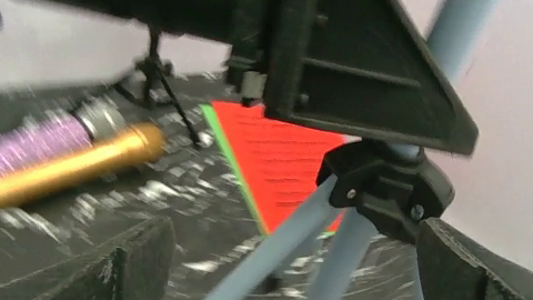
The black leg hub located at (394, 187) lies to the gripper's right.
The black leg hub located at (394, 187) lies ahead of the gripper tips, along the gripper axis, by 5 cm.
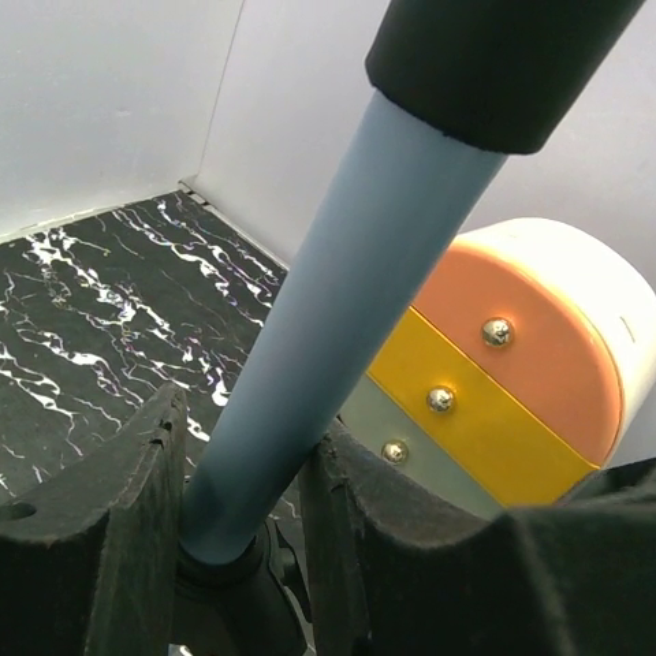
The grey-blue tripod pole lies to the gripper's right.
